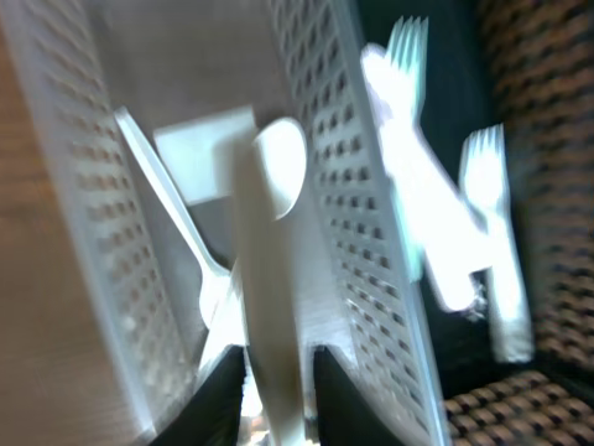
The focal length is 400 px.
Estimate how far from the lens point (235, 109) is. Use inches. Round it. Digits only.
=> 9
How far apart are point (433, 126) and point (410, 94) in real space, point to point? Use inches. Round it. Digits only.
=> 1
What's the camera depth reading for point (431, 285)? Use inches. Round it. Digits only.
=> 10
Could you estimate how far point (244, 105) is from the camera? Use inches. Round it. Digits only.
=> 9
camera to point (433, 126) distance pls
Use inches. Round it. Digits only.
=> 10
How far is point (245, 57) from me, looking through this camera? Use inches. Round it. Digits only.
=> 9
4 in: is point (358, 120) farther than that from the camera? Yes or no?
=> Yes
